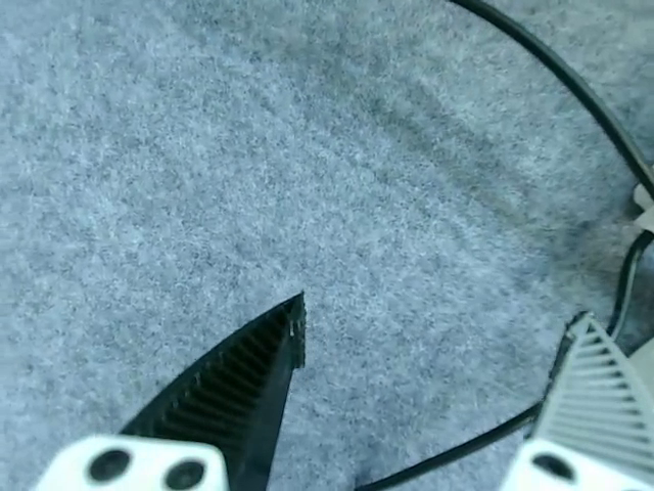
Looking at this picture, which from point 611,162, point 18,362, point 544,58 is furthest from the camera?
point 18,362

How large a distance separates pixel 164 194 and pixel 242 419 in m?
0.090

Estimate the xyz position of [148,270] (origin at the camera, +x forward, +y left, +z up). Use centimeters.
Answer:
(15.5, 6.0, -0.8)

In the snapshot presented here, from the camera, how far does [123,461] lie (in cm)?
7.4

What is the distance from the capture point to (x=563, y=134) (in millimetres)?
141

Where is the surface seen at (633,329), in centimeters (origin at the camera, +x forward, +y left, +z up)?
(14.4, -9.5, -2.6)

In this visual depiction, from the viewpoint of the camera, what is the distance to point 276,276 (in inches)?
5.96

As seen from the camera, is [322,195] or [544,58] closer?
[544,58]

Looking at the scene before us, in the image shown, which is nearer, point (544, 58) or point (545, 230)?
point (544, 58)

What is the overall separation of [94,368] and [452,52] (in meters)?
0.156

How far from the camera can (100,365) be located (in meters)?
0.158

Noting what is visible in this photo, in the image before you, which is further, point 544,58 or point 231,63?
point 231,63

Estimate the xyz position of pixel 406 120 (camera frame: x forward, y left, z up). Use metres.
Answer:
(0.144, -0.025, 0.039)

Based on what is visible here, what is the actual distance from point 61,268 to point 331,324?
0.093 meters

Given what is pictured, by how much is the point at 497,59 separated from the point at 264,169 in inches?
3.11

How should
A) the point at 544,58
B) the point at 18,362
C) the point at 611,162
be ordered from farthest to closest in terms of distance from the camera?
the point at 18,362 → the point at 611,162 → the point at 544,58

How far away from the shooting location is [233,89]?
0.148 m

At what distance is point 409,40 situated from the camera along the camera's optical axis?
142mm

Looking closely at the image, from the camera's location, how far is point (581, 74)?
0.139 metres

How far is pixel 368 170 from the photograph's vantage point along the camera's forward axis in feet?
0.480

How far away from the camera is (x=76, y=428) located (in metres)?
0.160

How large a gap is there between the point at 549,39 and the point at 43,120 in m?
0.163

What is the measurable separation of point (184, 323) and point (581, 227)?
5.14 inches
